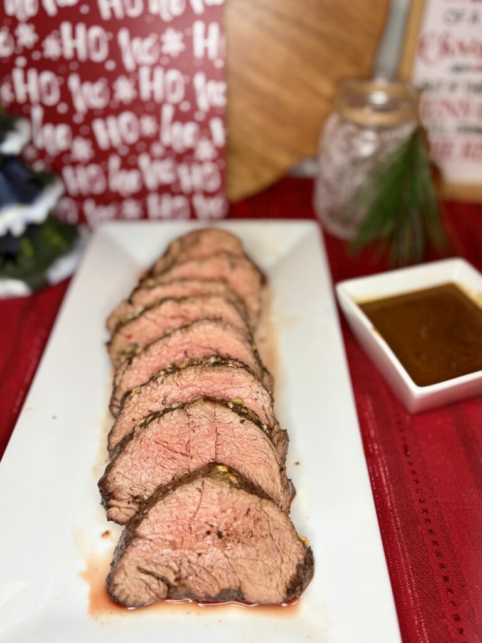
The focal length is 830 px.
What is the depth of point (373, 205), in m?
0.627
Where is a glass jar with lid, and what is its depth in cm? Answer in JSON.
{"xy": [359, 146], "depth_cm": 62.3}
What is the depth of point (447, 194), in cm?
71.5
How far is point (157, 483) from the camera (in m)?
0.462
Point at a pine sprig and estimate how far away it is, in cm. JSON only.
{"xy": [401, 205], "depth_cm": 63.0}
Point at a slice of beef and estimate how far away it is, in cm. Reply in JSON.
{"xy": [209, 545], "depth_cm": 44.3}
